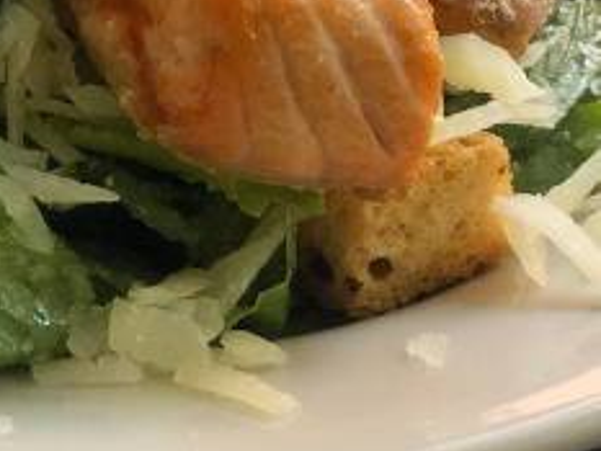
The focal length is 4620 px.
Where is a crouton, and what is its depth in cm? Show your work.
Pixel: (408, 230)
Opposite edges: (308, 292), (512, 171)
Span in the image = sqrt((512 - 308)^2 + (292 - 171)^2) = 237 px
Real span: about 3.6 cm
Depth = focal length * real span / span in the image = 4620 * 3.6 / 237 = 70.2 cm
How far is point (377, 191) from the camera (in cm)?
70.4
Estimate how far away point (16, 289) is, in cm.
69.8
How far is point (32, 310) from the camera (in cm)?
69.6
